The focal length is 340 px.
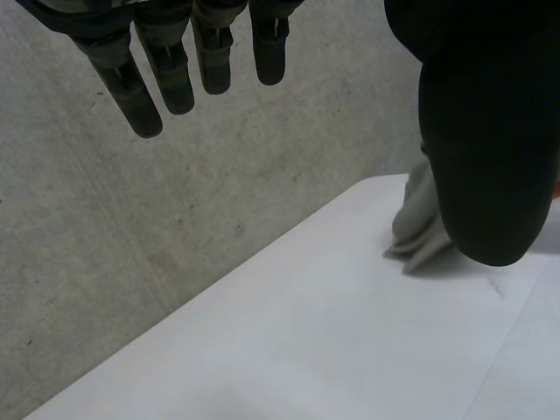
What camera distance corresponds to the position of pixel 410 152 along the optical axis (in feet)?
3.84

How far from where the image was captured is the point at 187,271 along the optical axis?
704 millimetres

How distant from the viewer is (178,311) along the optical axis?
67.9 cm

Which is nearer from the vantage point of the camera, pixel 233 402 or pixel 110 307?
pixel 233 402

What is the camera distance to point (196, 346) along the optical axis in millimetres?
529

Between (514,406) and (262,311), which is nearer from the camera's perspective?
(514,406)

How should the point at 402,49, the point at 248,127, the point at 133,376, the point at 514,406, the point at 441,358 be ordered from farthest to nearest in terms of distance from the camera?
the point at 402,49
the point at 248,127
the point at 133,376
the point at 441,358
the point at 514,406

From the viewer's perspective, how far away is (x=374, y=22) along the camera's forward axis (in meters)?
1.05

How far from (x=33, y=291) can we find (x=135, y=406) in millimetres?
263

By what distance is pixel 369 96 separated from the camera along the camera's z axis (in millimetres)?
1043

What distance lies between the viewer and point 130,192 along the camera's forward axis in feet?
2.10

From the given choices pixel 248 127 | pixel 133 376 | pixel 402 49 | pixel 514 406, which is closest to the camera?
pixel 514 406

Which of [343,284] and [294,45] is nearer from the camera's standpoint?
[343,284]

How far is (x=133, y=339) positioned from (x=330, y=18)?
92.8 centimetres

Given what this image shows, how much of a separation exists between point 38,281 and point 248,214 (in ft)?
1.36

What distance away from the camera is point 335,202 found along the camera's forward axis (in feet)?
3.02

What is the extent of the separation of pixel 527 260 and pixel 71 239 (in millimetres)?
678

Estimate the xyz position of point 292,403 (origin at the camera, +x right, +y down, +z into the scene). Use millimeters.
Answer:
(12, 198, 354)

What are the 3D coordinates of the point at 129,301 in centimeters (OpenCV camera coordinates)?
(-28.3, 16.5, 63.7)

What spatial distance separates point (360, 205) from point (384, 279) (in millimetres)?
347

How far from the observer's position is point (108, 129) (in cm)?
61.5

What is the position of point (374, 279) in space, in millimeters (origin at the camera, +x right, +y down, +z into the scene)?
(138, 98, 503)

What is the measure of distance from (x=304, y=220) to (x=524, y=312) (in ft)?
1.89
